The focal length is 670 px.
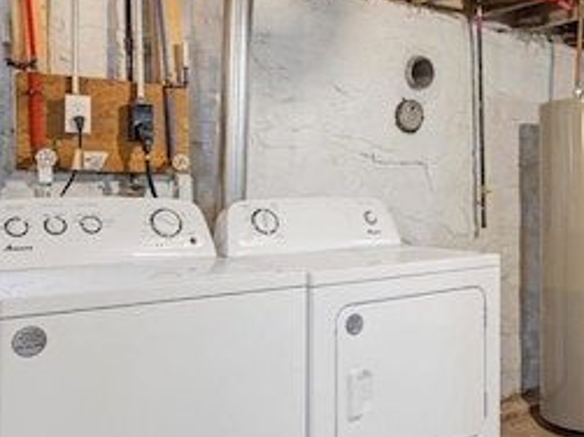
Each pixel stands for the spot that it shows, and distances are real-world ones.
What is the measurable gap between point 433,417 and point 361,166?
1.22 meters

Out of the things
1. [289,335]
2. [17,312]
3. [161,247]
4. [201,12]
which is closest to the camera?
[17,312]

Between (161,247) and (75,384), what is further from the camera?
(161,247)

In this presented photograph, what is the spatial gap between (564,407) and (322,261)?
164 cm

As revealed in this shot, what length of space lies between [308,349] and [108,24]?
131 cm

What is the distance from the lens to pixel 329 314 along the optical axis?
1.82 m

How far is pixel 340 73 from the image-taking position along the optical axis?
2.84m

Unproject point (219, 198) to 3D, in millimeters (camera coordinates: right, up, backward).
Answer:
(-222, 70, -2394)

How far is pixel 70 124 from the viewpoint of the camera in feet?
7.27

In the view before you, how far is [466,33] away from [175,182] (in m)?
1.69

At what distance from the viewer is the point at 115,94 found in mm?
2296

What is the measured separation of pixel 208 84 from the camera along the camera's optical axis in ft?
8.35

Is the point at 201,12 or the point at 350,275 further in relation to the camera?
the point at 201,12

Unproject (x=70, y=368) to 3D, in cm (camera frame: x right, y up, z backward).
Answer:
(-43, -31, -152)

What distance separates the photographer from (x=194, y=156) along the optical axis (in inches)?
99.9

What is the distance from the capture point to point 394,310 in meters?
1.93

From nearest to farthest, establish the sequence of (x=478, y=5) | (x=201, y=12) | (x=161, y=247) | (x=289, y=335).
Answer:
(x=289, y=335) < (x=161, y=247) < (x=201, y=12) < (x=478, y=5)

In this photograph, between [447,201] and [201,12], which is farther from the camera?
[447,201]

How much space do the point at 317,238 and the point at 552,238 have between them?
1263 mm

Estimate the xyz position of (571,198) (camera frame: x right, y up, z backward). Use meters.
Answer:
(1.28, 0.09, -2.87)

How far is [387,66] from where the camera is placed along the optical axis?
297cm

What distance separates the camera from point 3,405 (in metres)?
1.48

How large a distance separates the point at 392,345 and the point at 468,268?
14.9 inches
